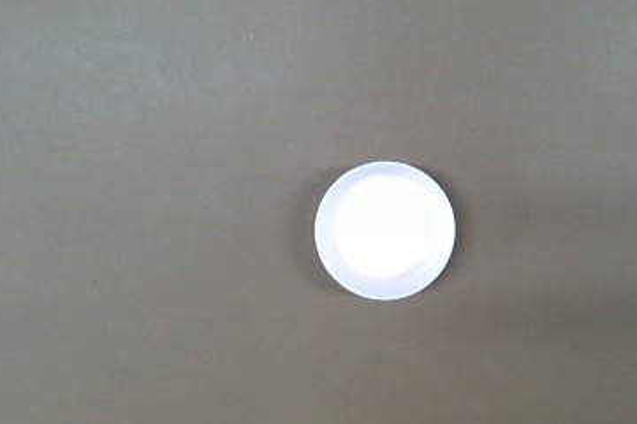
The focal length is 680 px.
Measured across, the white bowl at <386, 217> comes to 12.2 cm.
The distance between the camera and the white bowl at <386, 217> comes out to 62.3 cm.
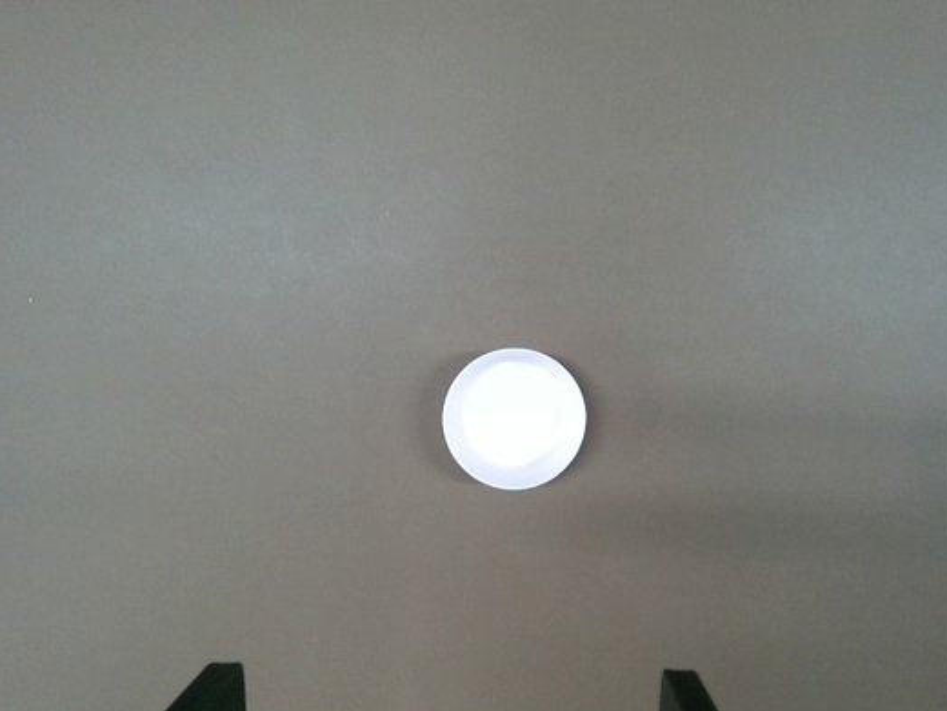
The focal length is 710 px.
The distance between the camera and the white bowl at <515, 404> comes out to 63.1 cm.
